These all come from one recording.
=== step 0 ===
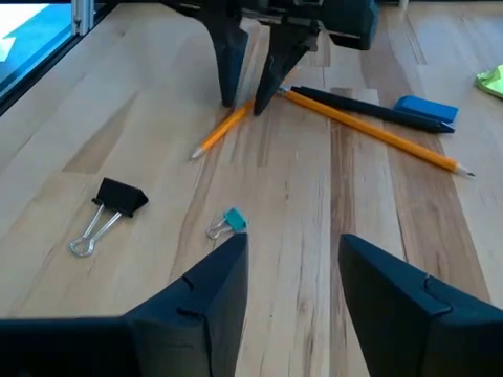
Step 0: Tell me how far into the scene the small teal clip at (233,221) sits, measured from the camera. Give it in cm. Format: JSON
{"estimate_cm": 22.8}
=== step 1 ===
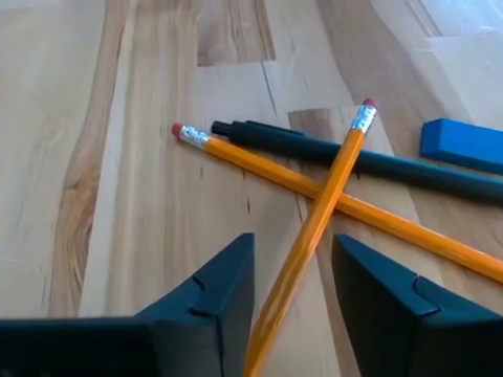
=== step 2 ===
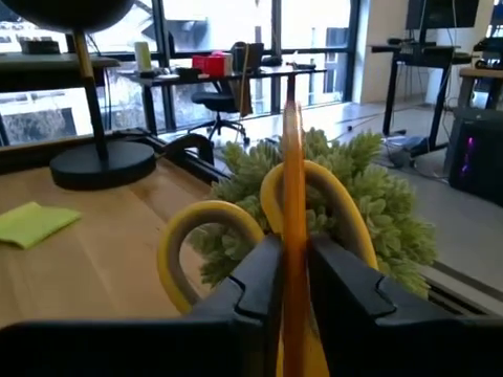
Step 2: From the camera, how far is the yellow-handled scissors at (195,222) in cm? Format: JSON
{"estimate_cm": 12.4}
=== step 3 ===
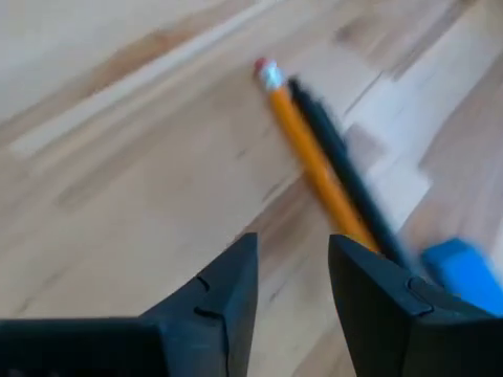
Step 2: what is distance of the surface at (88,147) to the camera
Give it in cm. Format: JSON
{"estimate_cm": 58.8}
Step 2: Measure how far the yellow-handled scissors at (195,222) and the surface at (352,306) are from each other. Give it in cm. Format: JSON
{"estimate_cm": 7.1}
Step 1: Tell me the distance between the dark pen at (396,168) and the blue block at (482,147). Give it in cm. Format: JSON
{"estimate_cm": 4.0}
